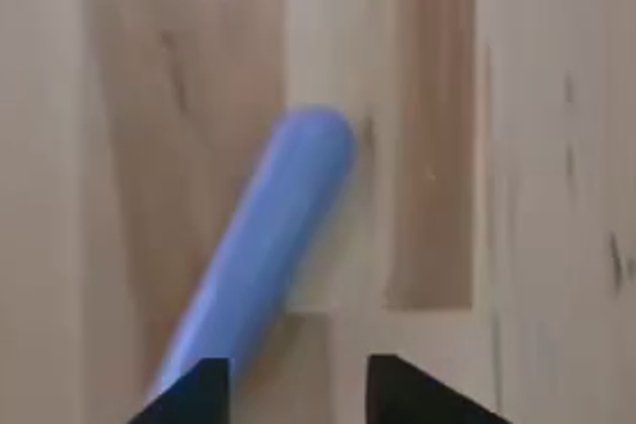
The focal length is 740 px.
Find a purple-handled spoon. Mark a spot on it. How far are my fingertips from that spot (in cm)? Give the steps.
Where the fingertips would meet: pixel (308, 393), depth ≈ 11.0 cm
Purple-handled spoon: pixel (254, 267), depth ≈ 15.6 cm
Forward = object depth − fingertip depth = 15.6 − 11.0 = 4.6 cm
Right of the fingertips ≈ -0.7 cm
Down from the fingertips ≈ -1.8 cm
Distance = √(forward² + right² + down²) = √(4.6² + (-0.7)² + (-1.8)²) = 5.0 cm
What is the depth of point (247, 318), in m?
0.156
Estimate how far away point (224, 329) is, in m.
0.155
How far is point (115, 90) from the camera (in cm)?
15.3
